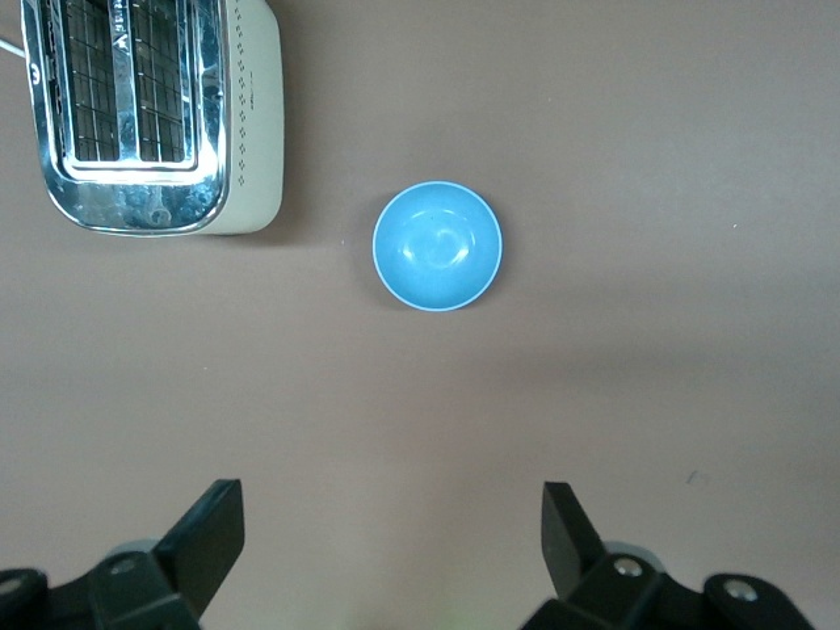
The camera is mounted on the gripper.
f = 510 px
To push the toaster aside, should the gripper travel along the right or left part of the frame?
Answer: left
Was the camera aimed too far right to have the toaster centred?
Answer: yes
